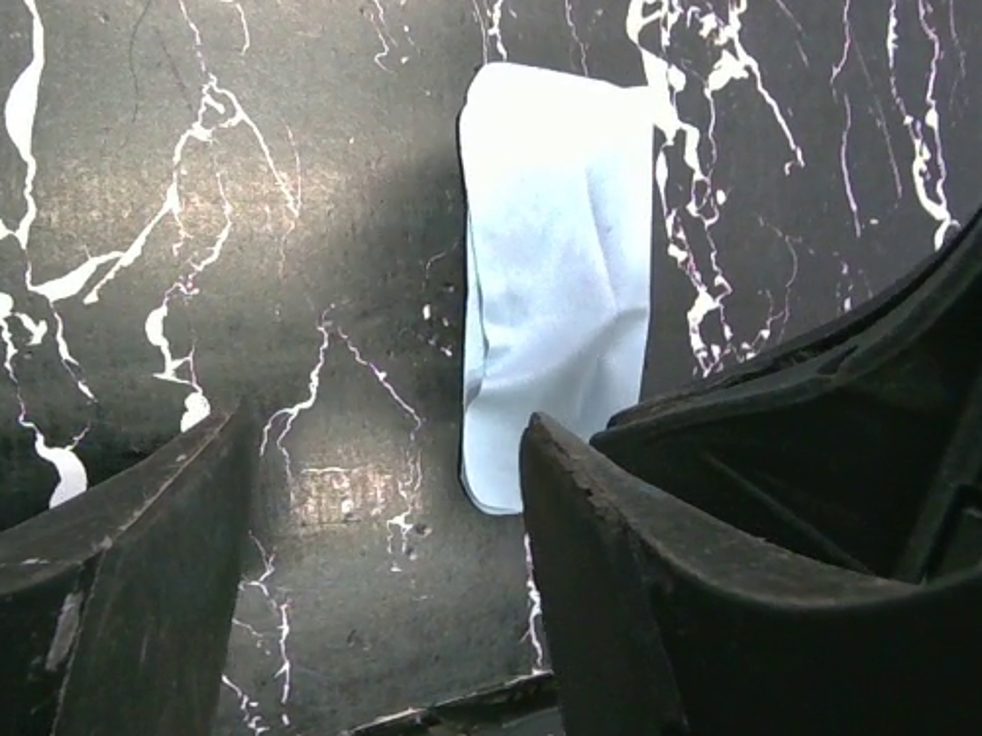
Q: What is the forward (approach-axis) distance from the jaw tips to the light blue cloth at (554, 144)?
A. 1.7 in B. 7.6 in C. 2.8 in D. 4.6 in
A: D. 4.6 in
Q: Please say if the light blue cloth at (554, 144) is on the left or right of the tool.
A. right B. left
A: A. right
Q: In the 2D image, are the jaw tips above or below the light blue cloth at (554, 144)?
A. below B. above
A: A. below
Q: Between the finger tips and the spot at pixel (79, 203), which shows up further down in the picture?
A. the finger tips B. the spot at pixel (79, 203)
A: A. the finger tips
